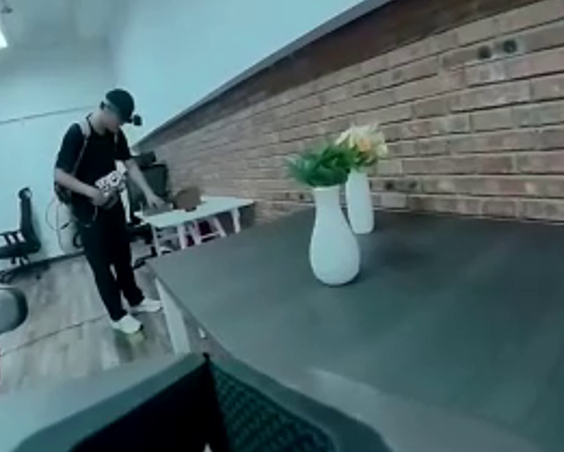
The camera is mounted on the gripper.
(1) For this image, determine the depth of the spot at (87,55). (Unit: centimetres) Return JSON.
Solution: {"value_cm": 356.2}
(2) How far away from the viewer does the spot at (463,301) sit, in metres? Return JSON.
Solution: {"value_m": 0.549}
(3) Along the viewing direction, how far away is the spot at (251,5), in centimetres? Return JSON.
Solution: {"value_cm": 123.7}
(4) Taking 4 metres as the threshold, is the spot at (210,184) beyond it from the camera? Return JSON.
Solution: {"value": false}
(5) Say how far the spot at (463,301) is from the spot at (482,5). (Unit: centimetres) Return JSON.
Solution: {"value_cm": 74.6}
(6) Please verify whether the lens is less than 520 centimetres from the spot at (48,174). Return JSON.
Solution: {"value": true}
